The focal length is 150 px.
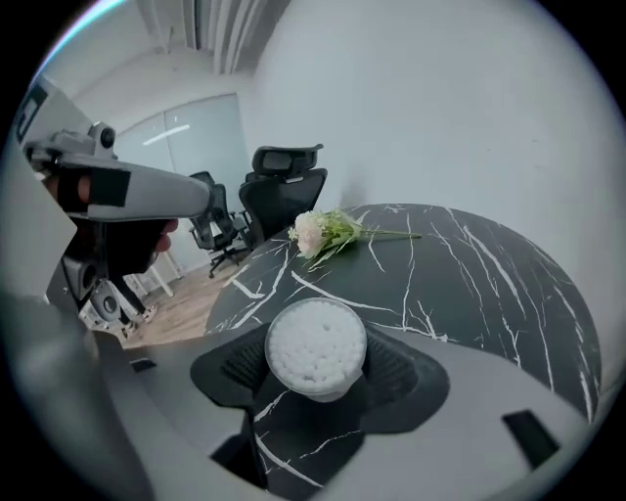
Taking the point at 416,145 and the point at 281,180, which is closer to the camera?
the point at 416,145

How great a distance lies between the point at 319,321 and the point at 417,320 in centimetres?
13.8

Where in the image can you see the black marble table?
(489, 285)

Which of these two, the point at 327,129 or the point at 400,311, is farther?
the point at 327,129

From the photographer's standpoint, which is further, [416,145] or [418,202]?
[418,202]

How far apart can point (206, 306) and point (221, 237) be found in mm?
880

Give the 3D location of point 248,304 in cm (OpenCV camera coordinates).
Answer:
(-11.1, 9.1, 22.8)

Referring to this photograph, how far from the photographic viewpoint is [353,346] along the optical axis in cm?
7.4

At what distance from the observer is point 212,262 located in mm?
2254

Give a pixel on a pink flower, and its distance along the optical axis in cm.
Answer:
(317, 234), 31.0 cm

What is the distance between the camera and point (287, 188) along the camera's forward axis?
29.84 inches

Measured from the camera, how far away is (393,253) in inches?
10.70

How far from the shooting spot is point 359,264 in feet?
0.87

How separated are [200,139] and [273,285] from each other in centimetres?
272.7

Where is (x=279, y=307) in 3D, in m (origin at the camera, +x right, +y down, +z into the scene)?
(-0.054, 0.086, 0.212)

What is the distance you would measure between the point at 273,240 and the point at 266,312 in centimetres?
28.3

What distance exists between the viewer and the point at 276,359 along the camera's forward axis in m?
0.07

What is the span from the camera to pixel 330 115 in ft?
2.62

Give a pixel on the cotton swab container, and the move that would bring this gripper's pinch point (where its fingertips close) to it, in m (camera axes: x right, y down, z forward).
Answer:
(315,345), offset (0.007, 0.002, -0.029)

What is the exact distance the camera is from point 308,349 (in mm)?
77
